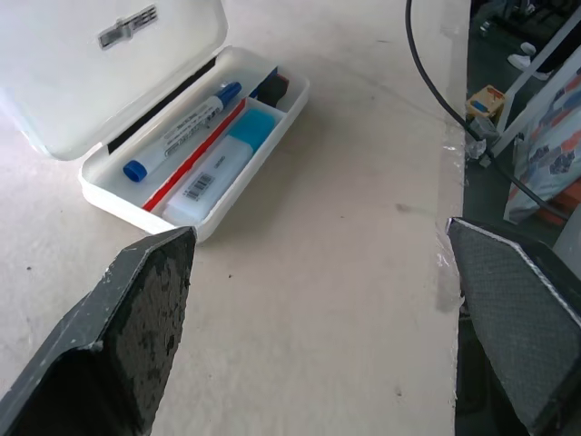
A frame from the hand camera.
<question>Does the photo show a thin red stick?</question>
<answer>yes</answer>
<question>What depth does the camera see the surface at x=53, y=101 at in inches?</question>
<answer>7.6 inches</answer>
<question>Report the depth value at the surface at x=133, y=176. Use inches.</question>
<answer>8.9 inches</answer>
<question>Please determine how far apart the blue cap located at x=229, y=93 and the surface at x=54, y=111 are. Use inches.</question>
<answer>5.2 inches</answer>
<question>what is distance of the white-and-light-blue block to the camera
Use inches.</question>
<answer>9.8 inches</answer>
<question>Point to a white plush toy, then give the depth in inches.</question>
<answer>white plush toy not visible</answer>
